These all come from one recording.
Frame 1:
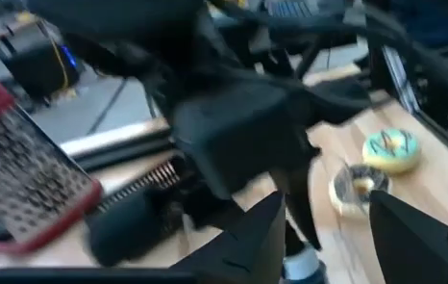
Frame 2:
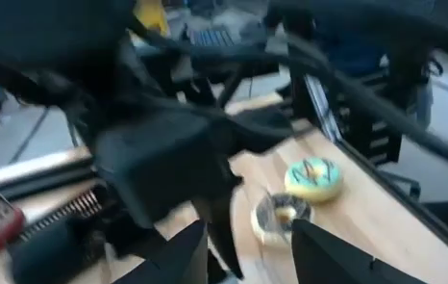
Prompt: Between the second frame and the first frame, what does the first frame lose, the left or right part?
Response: right

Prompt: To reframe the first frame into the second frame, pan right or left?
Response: right

